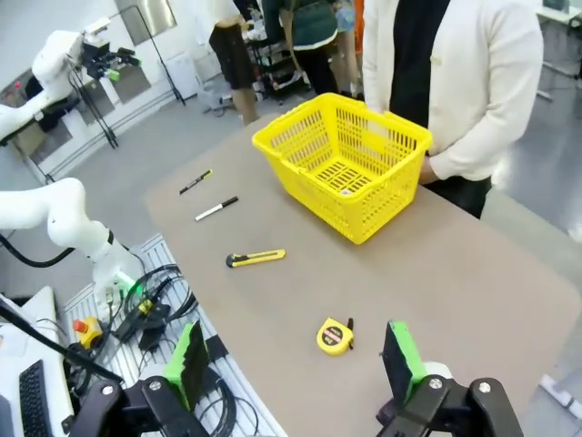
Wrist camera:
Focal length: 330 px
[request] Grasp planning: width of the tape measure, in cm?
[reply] 6.6 cm
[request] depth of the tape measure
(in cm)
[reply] 57.2 cm
